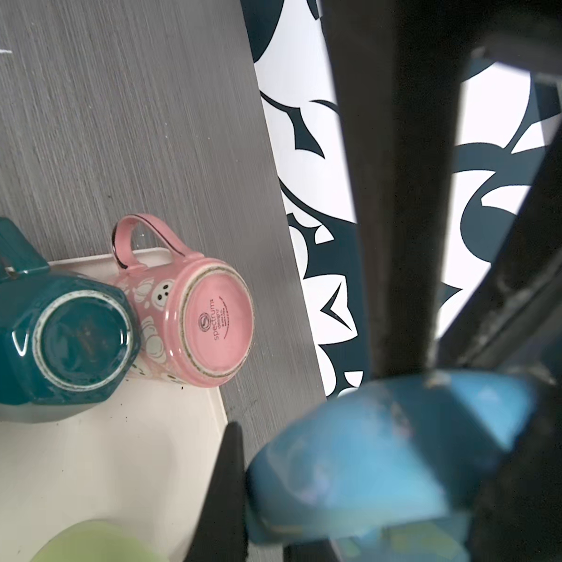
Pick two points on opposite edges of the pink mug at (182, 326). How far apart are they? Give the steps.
True span ≈ 9.7 cm
Edge pixels: (182, 242), (183, 382)
Span in pixels = √((183 - 182)² + (382 - 242)²) = 140 px
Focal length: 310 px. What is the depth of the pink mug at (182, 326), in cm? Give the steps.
Distance = focal length · true span / span in pixels = 310 · 9.7 / 140 = 21.5 cm
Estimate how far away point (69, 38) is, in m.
0.289
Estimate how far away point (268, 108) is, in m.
0.582
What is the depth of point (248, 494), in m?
0.072
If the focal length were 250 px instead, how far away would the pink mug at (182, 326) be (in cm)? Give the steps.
Distance = focal length · true span / span in pixels = 250 · 9.7 / 140 = 17.3 cm
